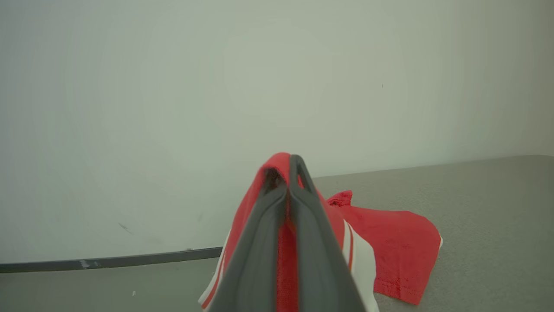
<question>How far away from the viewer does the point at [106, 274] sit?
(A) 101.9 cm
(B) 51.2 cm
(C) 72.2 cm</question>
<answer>(C) 72.2 cm</answer>
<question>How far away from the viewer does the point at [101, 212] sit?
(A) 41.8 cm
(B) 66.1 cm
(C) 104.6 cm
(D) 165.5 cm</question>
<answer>(B) 66.1 cm</answer>
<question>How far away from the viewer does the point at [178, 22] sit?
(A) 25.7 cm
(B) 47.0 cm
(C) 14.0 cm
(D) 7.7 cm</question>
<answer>(B) 47.0 cm</answer>
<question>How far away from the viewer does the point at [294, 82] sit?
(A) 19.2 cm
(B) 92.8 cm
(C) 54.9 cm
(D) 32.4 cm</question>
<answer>(C) 54.9 cm</answer>
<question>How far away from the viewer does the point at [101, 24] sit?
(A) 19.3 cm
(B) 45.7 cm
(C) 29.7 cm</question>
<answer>(B) 45.7 cm</answer>
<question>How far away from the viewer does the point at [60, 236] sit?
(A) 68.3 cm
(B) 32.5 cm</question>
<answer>(A) 68.3 cm</answer>
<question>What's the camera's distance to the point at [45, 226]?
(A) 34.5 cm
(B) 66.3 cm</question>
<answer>(B) 66.3 cm</answer>
